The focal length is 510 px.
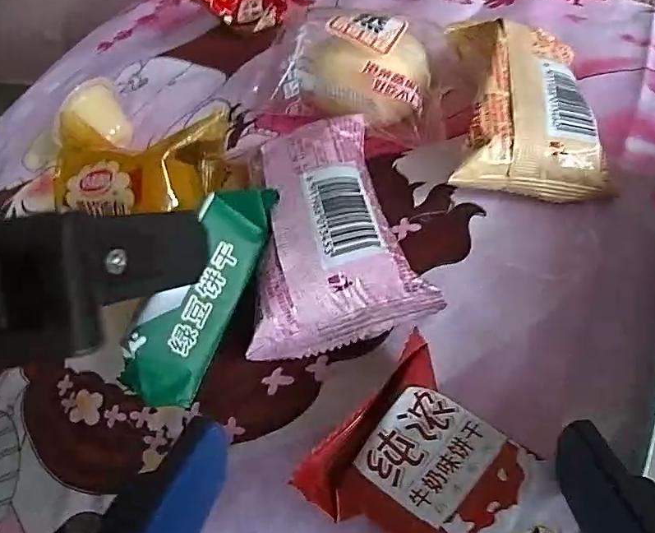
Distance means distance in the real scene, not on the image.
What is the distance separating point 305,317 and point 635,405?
10.8cm

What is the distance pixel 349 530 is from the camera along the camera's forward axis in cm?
13.7

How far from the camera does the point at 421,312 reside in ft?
0.51

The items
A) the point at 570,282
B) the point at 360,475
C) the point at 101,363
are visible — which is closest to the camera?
the point at 360,475

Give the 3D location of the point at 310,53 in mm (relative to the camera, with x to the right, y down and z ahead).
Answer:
(-9, -94, 210)

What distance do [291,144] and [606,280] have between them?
12.6 cm

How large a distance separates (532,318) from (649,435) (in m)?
0.06

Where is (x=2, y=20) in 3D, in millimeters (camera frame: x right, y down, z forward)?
(-755, -554, 875)

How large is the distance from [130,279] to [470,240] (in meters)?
0.12

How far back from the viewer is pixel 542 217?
179mm

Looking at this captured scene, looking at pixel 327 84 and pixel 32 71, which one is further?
pixel 32 71

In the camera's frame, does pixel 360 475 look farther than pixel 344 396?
No

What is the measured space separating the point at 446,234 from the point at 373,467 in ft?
0.31

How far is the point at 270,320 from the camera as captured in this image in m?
0.16

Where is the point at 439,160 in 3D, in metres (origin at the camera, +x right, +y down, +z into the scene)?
(0.047, -0.045, 0.209)

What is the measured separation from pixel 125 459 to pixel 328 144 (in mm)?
141

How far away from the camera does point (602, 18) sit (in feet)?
0.80

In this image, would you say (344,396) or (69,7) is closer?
(344,396)

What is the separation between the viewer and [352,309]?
0.515 ft

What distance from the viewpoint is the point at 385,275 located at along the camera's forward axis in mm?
155

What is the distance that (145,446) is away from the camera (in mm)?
172

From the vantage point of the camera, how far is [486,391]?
0.15 m

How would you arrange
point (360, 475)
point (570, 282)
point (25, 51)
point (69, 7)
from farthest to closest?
1. point (25, 51)
2. point (69, 7)
3. point (570, 282)
4. point (360, 475)
